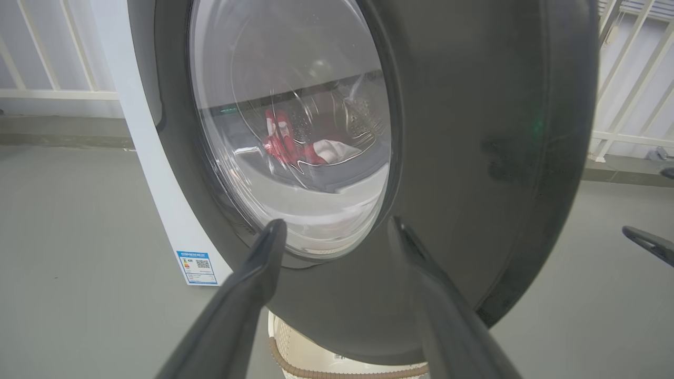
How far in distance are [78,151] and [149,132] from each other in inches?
49.49

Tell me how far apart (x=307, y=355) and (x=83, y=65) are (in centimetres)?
134.2

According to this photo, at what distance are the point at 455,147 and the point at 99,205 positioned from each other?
1.171 meters

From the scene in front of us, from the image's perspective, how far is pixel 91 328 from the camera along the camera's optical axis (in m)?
0.522

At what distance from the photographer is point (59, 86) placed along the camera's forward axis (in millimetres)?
1034

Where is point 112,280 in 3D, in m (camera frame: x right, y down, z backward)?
(-0.572, 0.240, -0.628)

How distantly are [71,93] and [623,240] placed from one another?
2.265 m

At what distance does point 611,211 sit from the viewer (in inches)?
40.66

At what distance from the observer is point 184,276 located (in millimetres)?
592

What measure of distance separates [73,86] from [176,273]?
3.409 feet

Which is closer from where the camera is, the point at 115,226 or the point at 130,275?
the point at 130,275

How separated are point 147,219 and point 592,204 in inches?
69.14

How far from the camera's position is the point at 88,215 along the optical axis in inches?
32.52

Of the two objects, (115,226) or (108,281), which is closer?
(108,281)

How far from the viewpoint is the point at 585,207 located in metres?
1.046

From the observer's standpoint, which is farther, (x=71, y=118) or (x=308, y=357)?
(x=71, y=118)

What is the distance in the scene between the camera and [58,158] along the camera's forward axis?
1118 mm

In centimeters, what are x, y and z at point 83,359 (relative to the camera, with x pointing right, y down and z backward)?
(-50.2, 34.2, -46.9)

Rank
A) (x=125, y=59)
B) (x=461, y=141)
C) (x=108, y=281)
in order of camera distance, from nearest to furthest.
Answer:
1. (x=461, y=141)
2. (x=125, y=59)
3. (x=108, y=281)

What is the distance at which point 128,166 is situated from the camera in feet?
3.629

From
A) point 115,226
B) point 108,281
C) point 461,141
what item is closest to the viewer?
point 461,141

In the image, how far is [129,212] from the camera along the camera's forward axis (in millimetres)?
853

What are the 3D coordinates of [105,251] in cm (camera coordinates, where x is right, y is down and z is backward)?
(-66.2, 18.6, -70.2)
